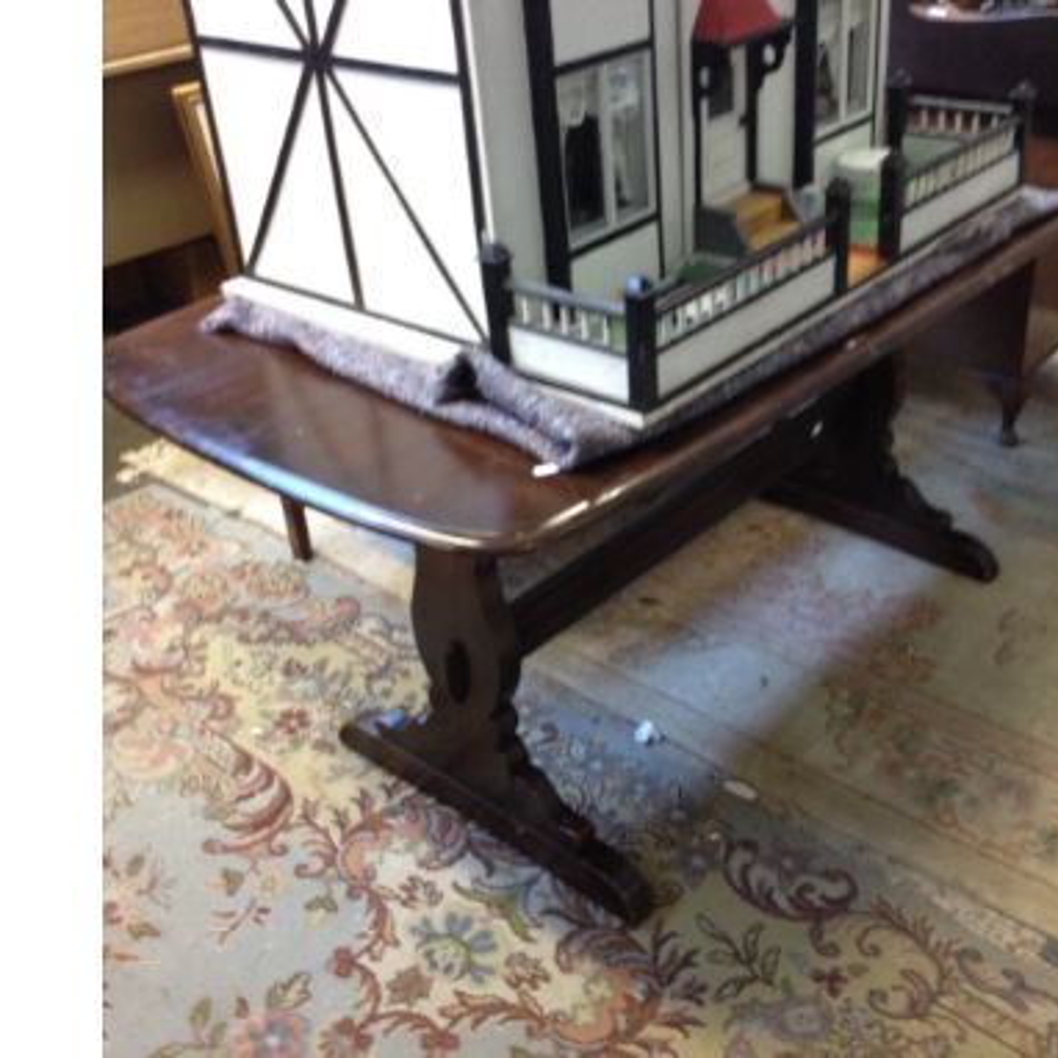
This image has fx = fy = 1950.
The camera sees the grey cloth on table at x=574, y=422 at a depth of 2.17m.
Depth-wise, of the miniature balcony railing at x=666, y=314 and the table leg at x=488, y=735, the nearer is the miniature balcony railing.
The depth of the dark wood table top at x=472, y=466 is 2.19m.
The wooden table base at x=505, y=630 has a depth from the camera of 2.47m.
The wooden table base at x=505, y=630 and the grey cloth on table at x=574, y=422 are 0.40m apart.
Between the surface at x=366, y=782 and the surface at x=308, y=184, the one lying at greater depth is the surface at x=366, y=782.
The z-distance from the camera to the surface at x=391, y=236 is 2.33m.
